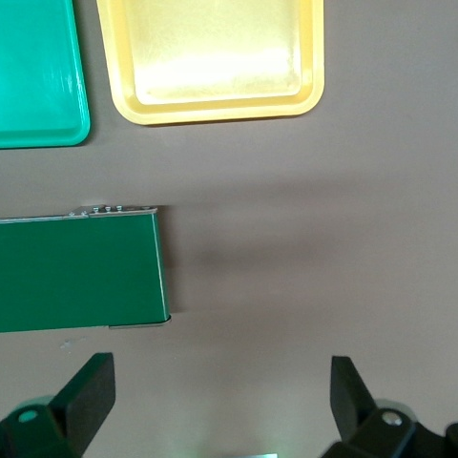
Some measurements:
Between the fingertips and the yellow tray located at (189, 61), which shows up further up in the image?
The yellow tray located at (189, 61)

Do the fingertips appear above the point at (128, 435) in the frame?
Yes

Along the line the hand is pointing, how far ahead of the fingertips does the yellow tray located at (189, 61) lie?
13.3 inches

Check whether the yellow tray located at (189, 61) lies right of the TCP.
No

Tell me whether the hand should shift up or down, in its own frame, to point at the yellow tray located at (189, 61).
Up

